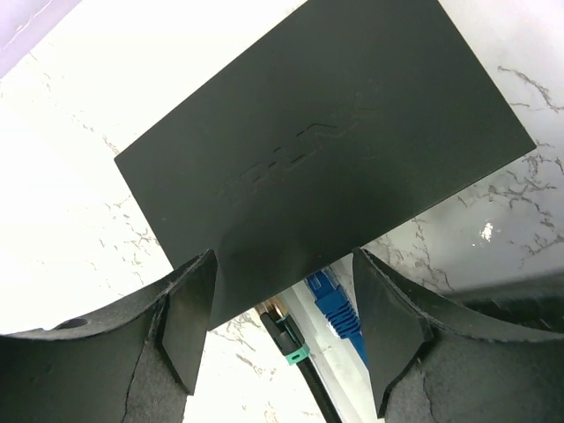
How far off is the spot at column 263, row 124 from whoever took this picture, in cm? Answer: Approx. 15.1 centimeters
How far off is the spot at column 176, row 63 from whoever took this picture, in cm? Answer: Approx. 18.9 centimeters
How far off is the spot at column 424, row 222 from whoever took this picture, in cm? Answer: Approx. 16.0 centimeters
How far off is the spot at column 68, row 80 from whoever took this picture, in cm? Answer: Approx. 21.0 centimeters
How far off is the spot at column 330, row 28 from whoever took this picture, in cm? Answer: Approx. 14.1 centimeters
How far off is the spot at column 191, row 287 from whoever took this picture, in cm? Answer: Approx. 10.9 centimeters
